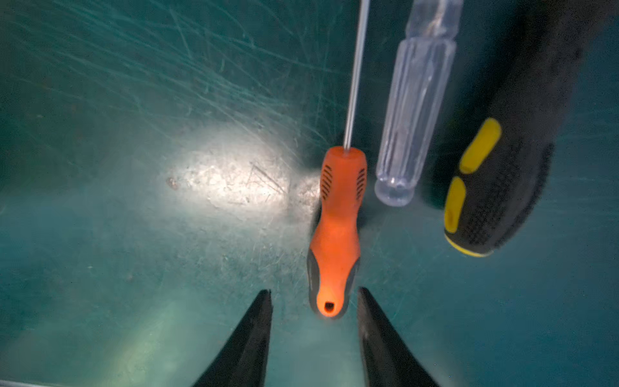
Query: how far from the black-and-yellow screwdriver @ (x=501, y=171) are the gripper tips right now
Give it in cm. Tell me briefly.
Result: 8.7 cm.
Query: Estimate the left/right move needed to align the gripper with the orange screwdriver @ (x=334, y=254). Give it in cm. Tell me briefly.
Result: Should be 1.1 cm to the right.
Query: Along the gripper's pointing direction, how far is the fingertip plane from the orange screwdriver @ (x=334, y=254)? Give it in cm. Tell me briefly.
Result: About 1.1 cm, forward only.
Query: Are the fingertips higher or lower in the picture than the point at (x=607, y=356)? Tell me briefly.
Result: The fingertips are higher in the picture.
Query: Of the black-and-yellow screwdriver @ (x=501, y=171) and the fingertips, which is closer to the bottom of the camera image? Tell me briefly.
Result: The fingertips are closer to the bottom edge than the black-and-yellow screwdriver @ (x=501, y=171).
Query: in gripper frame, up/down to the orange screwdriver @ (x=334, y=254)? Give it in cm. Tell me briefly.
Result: Just 2.1 cm up.
